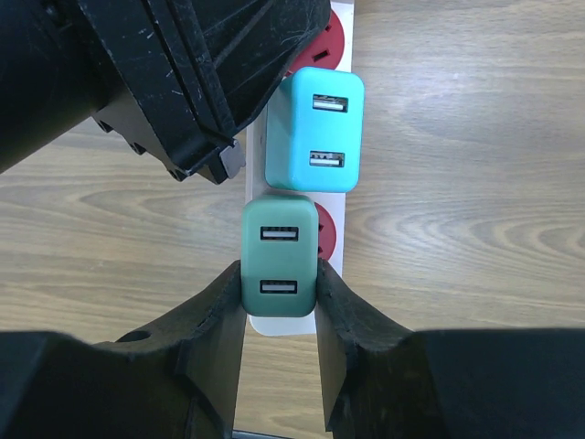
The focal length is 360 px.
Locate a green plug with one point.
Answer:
[279,245]

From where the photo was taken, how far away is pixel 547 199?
0.220 m

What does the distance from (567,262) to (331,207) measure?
175 mm

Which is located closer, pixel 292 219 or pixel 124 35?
pixel 124 35

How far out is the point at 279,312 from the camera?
0.427ft

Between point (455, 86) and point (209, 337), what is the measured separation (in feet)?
0.647

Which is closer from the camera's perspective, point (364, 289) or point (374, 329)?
point (374, 329)

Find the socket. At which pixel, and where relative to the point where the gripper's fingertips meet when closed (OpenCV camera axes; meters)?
(279, 325), offset (-0.002, 0.030, 0.025)

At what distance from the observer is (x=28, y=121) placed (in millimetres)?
77

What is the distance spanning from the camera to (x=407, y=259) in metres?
0.239

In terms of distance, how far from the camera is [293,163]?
12.1 cm

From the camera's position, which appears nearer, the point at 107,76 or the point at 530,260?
the point at 107,76

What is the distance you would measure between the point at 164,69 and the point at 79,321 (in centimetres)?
26.7

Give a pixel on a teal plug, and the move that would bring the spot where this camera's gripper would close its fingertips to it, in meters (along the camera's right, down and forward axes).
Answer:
(313, 131), offset (0.012, -0.049, -0.029)

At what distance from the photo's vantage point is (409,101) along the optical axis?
0.213 metres

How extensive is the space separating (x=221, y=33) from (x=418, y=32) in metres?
0.146

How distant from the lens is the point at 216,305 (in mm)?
97

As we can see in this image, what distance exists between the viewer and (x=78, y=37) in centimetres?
7.4

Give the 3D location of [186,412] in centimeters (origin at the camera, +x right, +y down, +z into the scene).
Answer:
(-2.1, 3.7, 7.0)

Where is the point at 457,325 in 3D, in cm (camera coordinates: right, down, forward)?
(11.3, 7.1, 24.9)
